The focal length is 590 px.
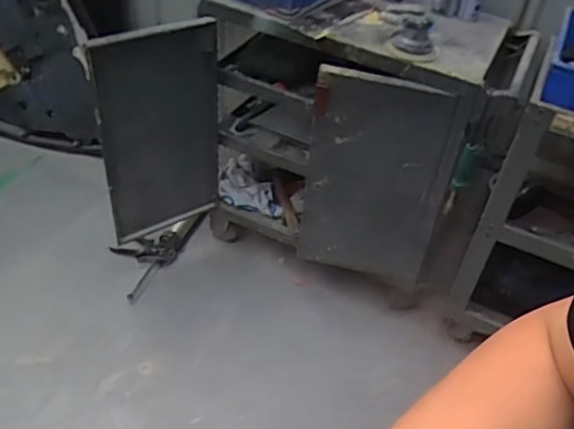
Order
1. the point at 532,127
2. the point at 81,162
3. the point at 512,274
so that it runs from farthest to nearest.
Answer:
the point at 81,162, the point at 512,274, the point at 532,127

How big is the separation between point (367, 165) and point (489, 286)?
1.652ft

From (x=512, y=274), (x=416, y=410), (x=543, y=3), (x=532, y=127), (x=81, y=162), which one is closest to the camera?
(x=416, y=410)

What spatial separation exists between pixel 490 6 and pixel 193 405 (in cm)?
120.7

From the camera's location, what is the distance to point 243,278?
178.7 cm

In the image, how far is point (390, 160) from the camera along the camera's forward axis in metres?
1.305

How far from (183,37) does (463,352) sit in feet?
3.756

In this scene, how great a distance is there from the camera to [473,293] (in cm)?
149.9

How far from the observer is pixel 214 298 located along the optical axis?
5.694 feet

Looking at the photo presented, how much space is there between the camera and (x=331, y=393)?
1.554 metres

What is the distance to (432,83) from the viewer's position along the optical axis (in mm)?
1199

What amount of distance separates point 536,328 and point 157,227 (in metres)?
1.435

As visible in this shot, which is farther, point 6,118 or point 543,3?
point 6,118

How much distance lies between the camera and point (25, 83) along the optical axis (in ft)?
8.236

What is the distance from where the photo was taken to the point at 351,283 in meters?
1.761

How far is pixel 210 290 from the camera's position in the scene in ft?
5.767

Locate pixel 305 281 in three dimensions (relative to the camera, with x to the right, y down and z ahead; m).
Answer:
(0.058, 0.200, 1.762)

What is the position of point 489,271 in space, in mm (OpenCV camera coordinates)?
(511, 144, 1458)

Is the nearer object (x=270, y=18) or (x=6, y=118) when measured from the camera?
(x=270, y=18)

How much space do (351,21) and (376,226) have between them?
1.598 ft

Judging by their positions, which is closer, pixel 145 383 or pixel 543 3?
pixel 543 3

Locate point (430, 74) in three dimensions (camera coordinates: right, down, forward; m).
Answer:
(0.297, -0.291, 1.197)

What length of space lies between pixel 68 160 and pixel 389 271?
4.677 ft
